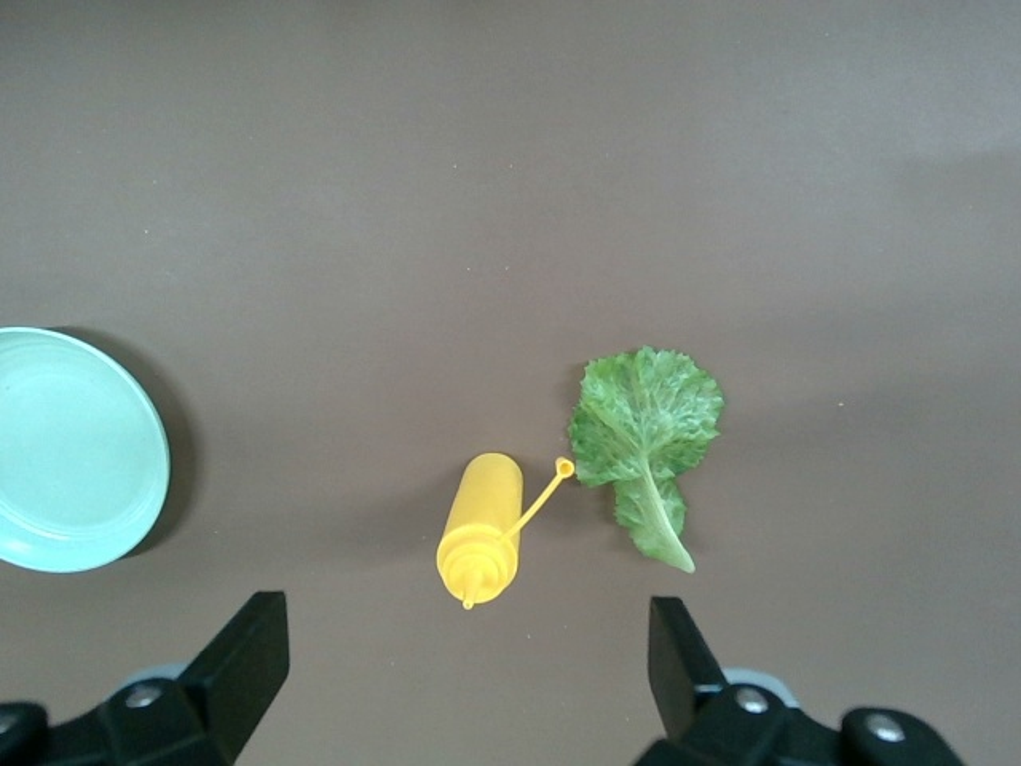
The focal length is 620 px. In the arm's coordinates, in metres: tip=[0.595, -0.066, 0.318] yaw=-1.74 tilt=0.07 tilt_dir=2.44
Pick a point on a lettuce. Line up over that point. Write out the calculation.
Lettuce: at (643, 430)
Where the gripper would land: (511, 389)
Gap right in the image ≈ 0.099 m
Gap up in the image ≈ -0.029 m
Image right, in the arm's axes = (cos(yaw), sin(yaw)) = (cos(-1.74), sin(-1.74)) = (-0.168, -0.986)
Image up, in the arm's axes = (-sin(yaw), cos(yaw)) = (0.986, -0.168)
Move = gap right · image right + gap up · image up = 0.099 · (-0.168, -0.986) + (-0.029) · (0.986, -0.168) = (-0.045, -0.093) m
Goal = tip + move = (0.595, -0.066) + (-0.045, -0.093) = (0.550, -0.159) m
Distance to move = √((-0.045)² + (-0.093)²) = 0.103 m
Lined up before the move (within 0.02 m)? 0.103 ≥ 0.02, so no
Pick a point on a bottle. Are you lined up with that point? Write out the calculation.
Bottle: at (479, 551)
Where the gripper would land: (511, 389)
Gap right in the image ≈ -0.014 m
Gap up in the image ≈ -0.065 m
Image right, in the arm's axes = (cos(yaw), sin(yaw)) = (cos(-1.74), sin(-1.74)) = (-0.168, -0.986)
Image up, in the arm's axes = (-sin(yaw), cos(yaw)) = (0.986, -0.168)
Move = gap right · image right + gap up · image up = -0.014 · (-0.168, -0.986) + (-0.065) · (0.986, -0.168) = (-0.062, 0.025) m
Goal = tip + move = (0.595, -0.066) + (-0.062, 0.025) = (0.533, -0.041) m
Distance to move = √((-0.062)² + 0.025²) = 0.067 m
Lined up (within 0.02 m)? 0.067 ≥ 0.02, so no
